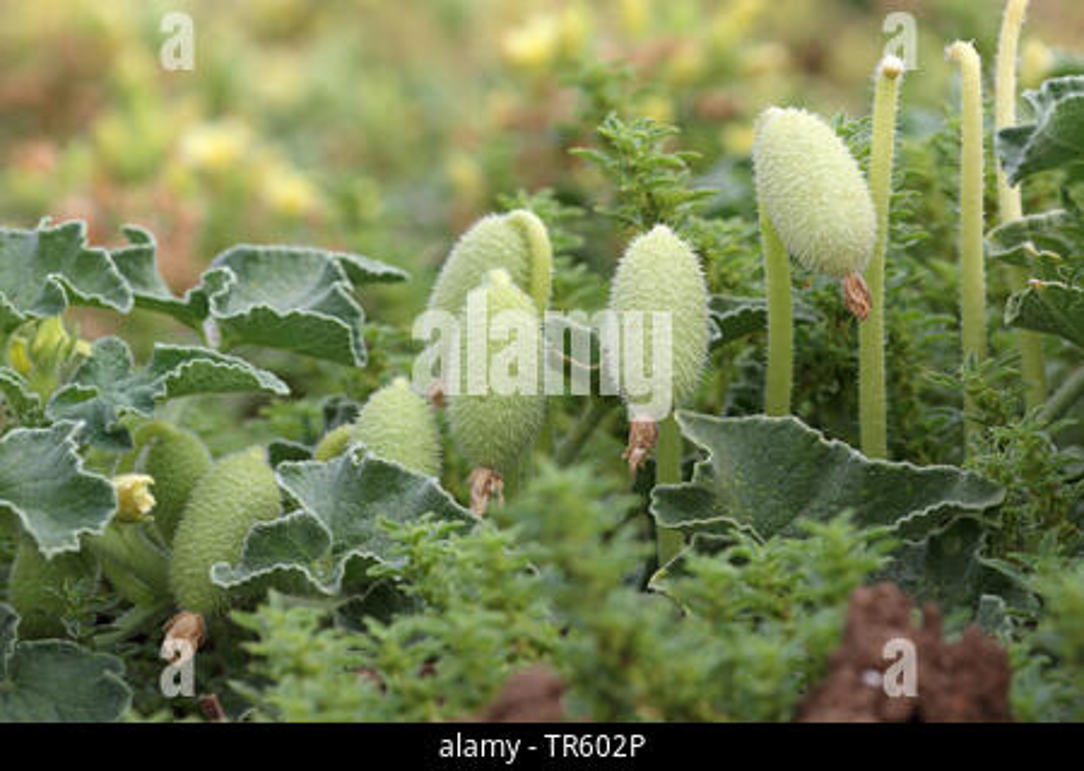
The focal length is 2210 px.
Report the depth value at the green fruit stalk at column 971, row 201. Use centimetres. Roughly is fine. 49 cm.
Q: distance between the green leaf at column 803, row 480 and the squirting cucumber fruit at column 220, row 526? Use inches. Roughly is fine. 5 in.
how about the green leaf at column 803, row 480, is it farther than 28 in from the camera No.
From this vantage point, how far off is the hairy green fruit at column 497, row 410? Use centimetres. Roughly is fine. 46 cm.
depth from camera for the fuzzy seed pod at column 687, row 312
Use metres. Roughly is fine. 0.46 m.
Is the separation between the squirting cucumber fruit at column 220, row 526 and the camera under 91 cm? Yes.
